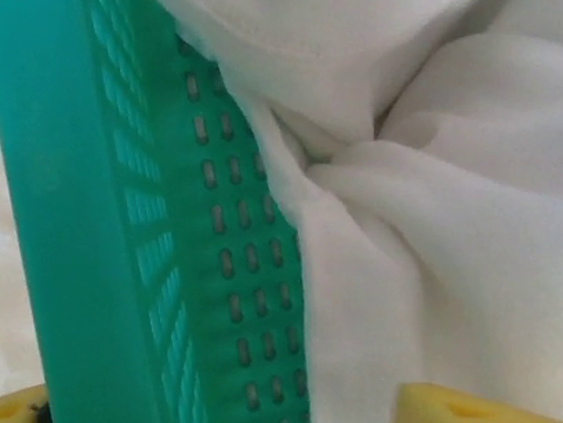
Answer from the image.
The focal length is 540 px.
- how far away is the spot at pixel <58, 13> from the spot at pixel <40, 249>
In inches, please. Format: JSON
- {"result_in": 1.2}
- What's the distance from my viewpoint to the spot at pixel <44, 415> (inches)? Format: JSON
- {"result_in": 3.0}
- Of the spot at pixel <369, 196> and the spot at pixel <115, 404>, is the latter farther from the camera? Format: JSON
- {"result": false}
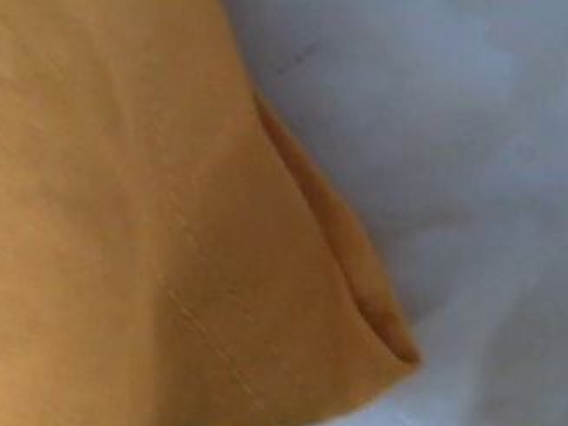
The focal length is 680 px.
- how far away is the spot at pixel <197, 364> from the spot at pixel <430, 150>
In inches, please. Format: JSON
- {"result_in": 2.0}
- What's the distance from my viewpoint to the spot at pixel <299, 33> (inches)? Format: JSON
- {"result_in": 3.8}
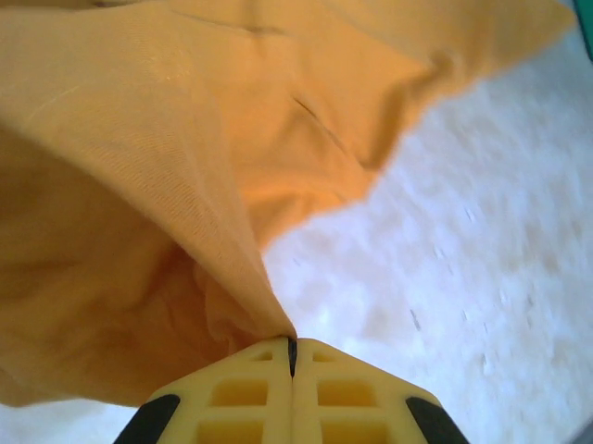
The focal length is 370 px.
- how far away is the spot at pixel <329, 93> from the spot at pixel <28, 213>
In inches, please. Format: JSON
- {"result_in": 6.8}
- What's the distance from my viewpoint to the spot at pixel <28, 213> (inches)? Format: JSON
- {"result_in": 5.0}
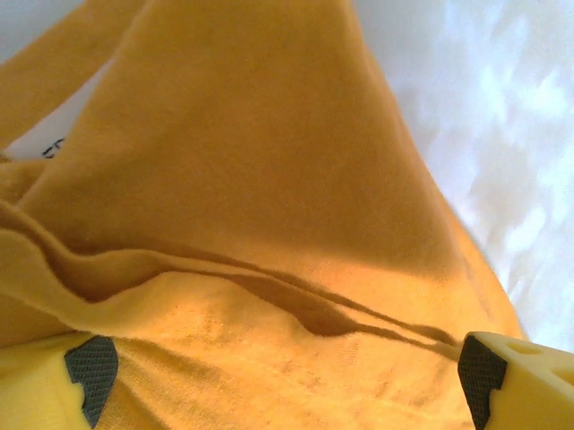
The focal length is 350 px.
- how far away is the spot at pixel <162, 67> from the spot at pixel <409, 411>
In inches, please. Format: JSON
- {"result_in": 5.6}
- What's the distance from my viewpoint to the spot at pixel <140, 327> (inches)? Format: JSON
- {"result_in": 3.4}
